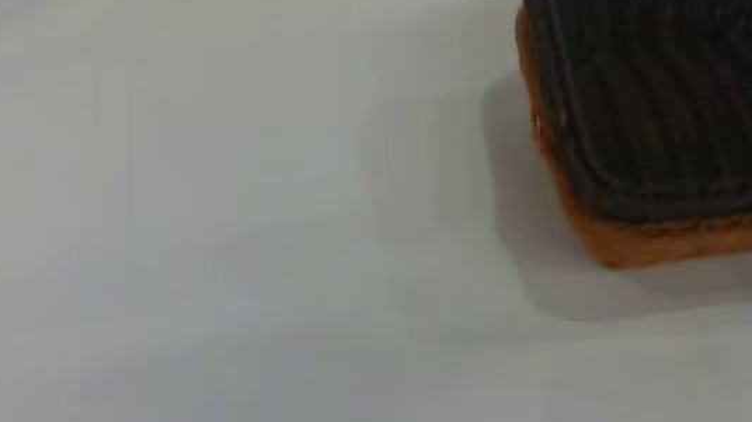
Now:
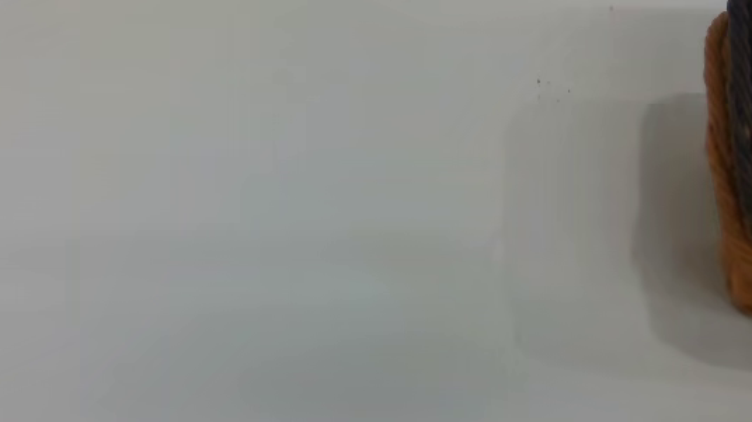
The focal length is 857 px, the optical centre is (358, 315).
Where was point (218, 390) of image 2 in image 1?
out of view
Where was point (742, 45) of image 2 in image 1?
[543, 36]
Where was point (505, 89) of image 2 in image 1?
[351, 106]
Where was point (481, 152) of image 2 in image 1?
[342, 171]
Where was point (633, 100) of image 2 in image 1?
[468, 91]
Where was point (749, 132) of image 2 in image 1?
[564, 116]
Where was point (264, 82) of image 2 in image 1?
[122, 148]
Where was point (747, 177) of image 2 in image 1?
[570, 158]
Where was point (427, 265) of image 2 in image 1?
[316, 290]
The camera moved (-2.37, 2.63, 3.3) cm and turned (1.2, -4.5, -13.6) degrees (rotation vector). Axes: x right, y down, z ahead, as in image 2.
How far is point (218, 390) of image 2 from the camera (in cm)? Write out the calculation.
Same point in image 1: out of view, so can't triangulate
Depth by eye ≈ 51.3 cm
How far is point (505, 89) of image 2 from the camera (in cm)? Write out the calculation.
Same point in image 1: (351, 106)
Lens distortion: small
Corrected for the turn = (351, 106) rotated by (-1.2, 4.5, 13.6) degrees = (465, 136)
Disparity in y = 136 - 89 = 47 px
Pixels from centre = 136 - 315 = -179 px
Depth = (focal length * move down - pixels from centre * move ahead) / disparity = (857 * 2.63 - (-179) * 3.3) / 47 = (2253.91 - (-590.7)) / 47 = 2844.61 / 47 = 60.5 cm
